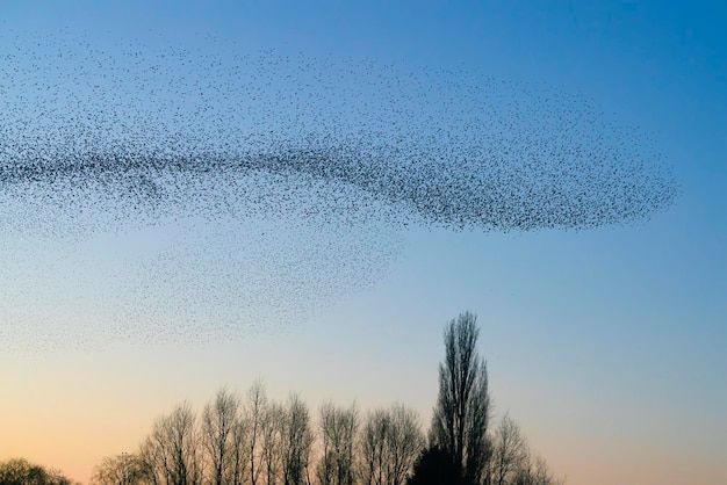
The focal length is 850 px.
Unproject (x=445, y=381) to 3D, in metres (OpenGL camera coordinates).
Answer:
(6.62, -11.22, -68.81)

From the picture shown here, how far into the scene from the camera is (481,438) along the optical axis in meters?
67.1

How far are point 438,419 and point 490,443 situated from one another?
1048cm

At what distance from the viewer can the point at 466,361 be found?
6938cm

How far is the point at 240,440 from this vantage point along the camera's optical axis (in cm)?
7725

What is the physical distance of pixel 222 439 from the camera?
7712 centimetres

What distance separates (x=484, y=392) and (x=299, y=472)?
2102cm

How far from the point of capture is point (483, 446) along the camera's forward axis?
67625 millimetres

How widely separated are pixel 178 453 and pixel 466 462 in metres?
27.7

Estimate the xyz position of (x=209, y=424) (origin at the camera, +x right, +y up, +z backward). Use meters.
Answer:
(-14.03, -16.58, -77.62)

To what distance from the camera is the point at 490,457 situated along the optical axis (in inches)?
3017

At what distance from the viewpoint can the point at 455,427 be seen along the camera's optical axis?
6694cm

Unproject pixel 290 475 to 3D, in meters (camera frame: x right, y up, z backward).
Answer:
(-6.68, -21.42, -78.31)

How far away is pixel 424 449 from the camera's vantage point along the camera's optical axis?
5966 centimetres

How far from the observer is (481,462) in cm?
6781
